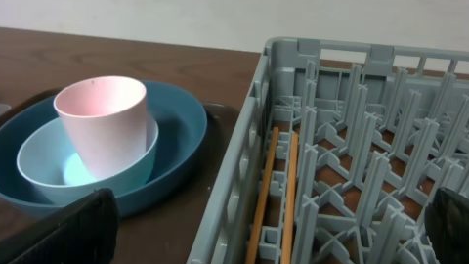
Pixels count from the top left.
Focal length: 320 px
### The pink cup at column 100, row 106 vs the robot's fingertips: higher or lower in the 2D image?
Higher.

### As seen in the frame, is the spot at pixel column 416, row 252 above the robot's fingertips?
No.

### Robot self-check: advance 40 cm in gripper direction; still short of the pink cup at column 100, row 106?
No.

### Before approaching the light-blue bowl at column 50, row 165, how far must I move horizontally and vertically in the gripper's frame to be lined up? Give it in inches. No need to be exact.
Left 8 in / down 4 in.

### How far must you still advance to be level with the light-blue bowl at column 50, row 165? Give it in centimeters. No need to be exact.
Around 18 cm.

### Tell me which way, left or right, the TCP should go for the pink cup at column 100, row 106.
Left.

